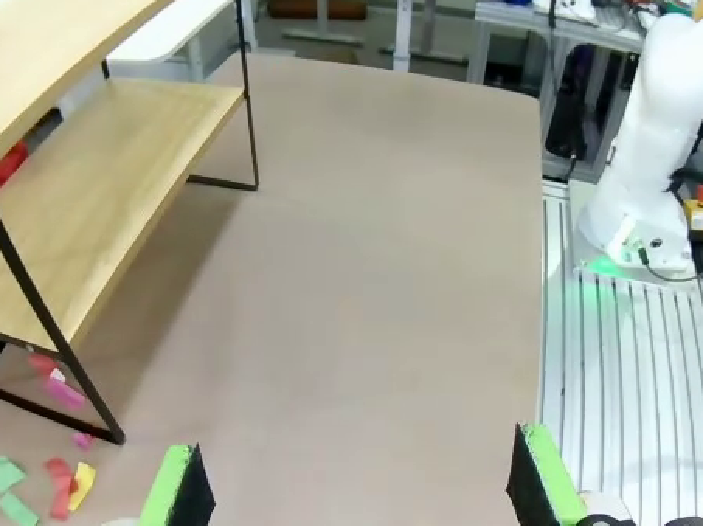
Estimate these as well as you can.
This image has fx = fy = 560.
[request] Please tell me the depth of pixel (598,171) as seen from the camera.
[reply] 2087 millimeters.
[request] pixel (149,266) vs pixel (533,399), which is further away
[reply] Pixel (149,266) is more distant.
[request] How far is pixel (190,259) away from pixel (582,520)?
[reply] My estimate is 643 millimeters.
